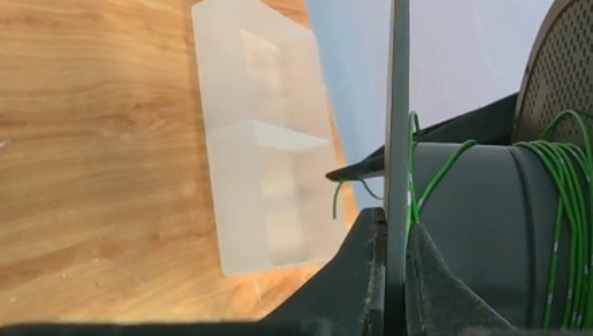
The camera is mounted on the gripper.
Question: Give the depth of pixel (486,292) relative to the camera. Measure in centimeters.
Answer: About 15.1 centimeters from the camera.

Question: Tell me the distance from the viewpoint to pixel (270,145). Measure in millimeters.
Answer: About 699 millimeters from the camera.

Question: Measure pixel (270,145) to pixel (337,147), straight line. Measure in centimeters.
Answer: Close to 19.6 centimeters.

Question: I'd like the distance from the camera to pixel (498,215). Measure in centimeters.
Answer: The camera is 15.8 centimeters from pixel (498,215).

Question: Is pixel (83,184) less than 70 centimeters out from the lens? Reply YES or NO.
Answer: YES

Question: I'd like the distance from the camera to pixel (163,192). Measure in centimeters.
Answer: Somewhere near 54.2 centimeters.

